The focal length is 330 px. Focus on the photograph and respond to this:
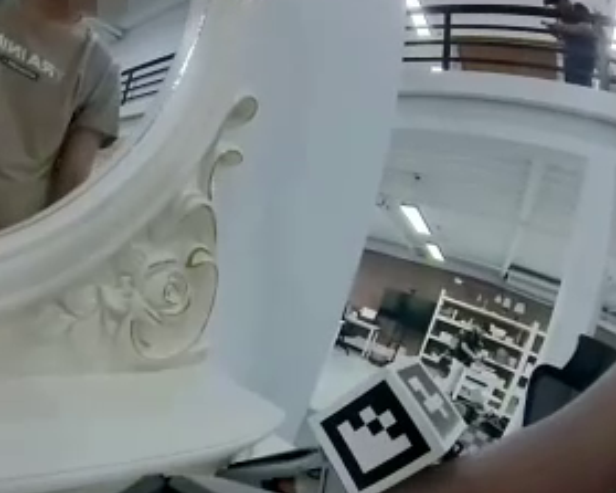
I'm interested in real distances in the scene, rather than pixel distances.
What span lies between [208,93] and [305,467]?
347 millimetres

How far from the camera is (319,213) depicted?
0.633m

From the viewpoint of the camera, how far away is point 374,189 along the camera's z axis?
899 mm

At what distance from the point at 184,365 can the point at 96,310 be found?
153 mm

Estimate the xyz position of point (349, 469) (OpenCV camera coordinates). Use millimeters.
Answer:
(36, 136, 192)

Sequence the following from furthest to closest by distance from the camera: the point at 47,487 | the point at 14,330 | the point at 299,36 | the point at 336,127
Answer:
the point at 336,127 → the point at 299,36 → the point at 14,330 → the point at 47,487

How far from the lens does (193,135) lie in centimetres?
30.9

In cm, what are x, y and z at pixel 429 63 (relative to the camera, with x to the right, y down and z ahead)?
(120.3, -167.8, 318.8)

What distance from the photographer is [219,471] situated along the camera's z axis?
0.246 meters

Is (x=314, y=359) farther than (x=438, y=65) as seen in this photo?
No

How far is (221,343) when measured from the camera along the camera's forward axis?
442 mm

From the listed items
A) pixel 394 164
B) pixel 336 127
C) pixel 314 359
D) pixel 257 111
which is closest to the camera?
pixel 257 111

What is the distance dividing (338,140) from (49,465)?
2.134 ft

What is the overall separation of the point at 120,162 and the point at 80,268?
0.103m

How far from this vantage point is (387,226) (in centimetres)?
515.2

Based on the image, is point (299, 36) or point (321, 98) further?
point (321, 98)

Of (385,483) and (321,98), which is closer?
(385,483)

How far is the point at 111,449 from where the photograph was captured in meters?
0.169

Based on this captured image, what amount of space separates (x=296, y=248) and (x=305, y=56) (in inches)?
11.65

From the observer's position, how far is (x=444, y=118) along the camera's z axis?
2.889 meters

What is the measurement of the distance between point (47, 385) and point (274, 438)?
36.3 centimetres

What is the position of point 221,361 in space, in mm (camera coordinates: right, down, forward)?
(-116, 164, 450)

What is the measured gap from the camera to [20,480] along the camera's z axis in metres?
0.104
